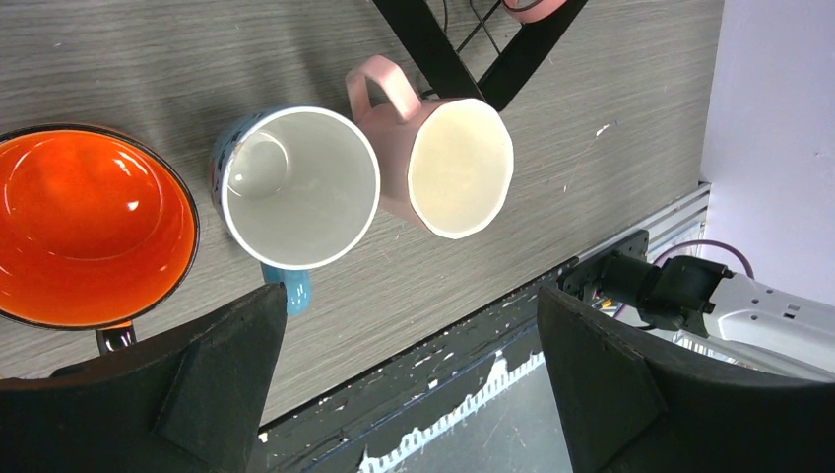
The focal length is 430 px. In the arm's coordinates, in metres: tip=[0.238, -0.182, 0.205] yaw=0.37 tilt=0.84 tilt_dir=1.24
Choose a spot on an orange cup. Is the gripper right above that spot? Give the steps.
Orange cup: at (99, 226)
Spot straight below the gripper: (278, 219)
Error right in the picture ~ -0.090 m
Error up in the picture ~ -0.002 m
Picture right, in the arm's axes = (cos(yaw), sin(yaw)) = (cos(0.37), sin(0.37)) = (0.932, 0.362)
Picture up, in the arm's axes = (-sin(yaw), cos(yaw)) = (-0.362, 0.932)
Move = error right * picture right + error up * picture up = -0.090 * (0.932, 0.362) + (-0.002) * (-0.362, 0.932) = (-0.083, -0.034) m
New position = tip + move = (0.238, -0.182) + (-0.083, -0.034) = (0.155, -0.216) m
Length of the move = sqrt((-0.083)**2 + (-0.034)**2) = 0.090 m
Lined up (within 0.02 m)? 0.090 >= 0.02, so no
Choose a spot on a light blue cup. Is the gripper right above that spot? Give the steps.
Light blue cup: at (293, 174)
Spot straight below the gripper: (278, 219)
Error right in the picture ~ 0.024 m
Error up in the picture ~ 0.021 m
Picture right, in the arm's axes = (cos(yaw), sin(yaw)) = (cos(0.37), sin(0.37)) = (0.932, 0.362)
Picture up, in the arm's axes = (-sin(yaw), cos(yaw)) = (-0.362, 0.932)
Move = error right * picture right + error up * picture up = 0.024 * (0.932, 0.362) + 0.021 * (-0.362, 0.932) = (0.015, 0.028) m
New position = tip + move = (0.238, -0.182) + (0.015, 0.028) = (0.253, -0.154) m
Length of the move = sqrt(0.015**2 + 0.028**2) = 0.032 m
Lined up (within 0.02 m)? 0.032 >= 0.02, so no
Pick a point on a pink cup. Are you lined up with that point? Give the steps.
Pink cup: at (439, 140)
Spot straight below the gripper: (278, 219)
Error right in the picture ~ 0.091 m
Error up in the picture ~ 0.045 m
Picture right, in the arm's axes = (cos(yaw), sin(yaw)) = (cos(0.37), sin(0.37)) = (0.932, 0.362)
Picture up, in the arm's axes = (-sin(yaw), cos(yaw)) = (-0.362, 0.932)
Move = error right * picture right + error up * picture up = 0.091 * (0.932, 0.362) + 0.045 * (-0.362, 0.932) = (0.069, 0.075) m
New position = tip + move = (0.238, -0.182) + (0.069, 0.075) = (0.307, -0.107) m
Length of the move = sqrt(0.069**2 + 0.075**2) = 0.102 m
Lined up (within 0.02 m)? 0.102 >= 0.02, so no
